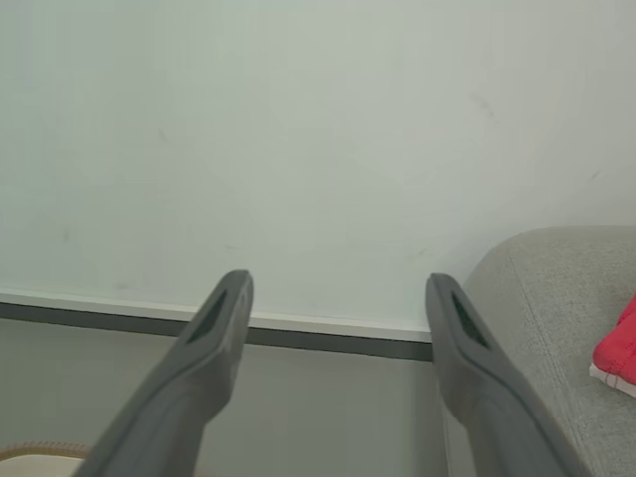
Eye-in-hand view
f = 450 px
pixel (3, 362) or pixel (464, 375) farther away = pixel (3, 362)
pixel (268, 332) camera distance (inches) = 31
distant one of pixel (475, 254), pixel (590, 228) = pixel (475, 254)
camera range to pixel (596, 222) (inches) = 23
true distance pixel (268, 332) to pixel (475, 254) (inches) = 15
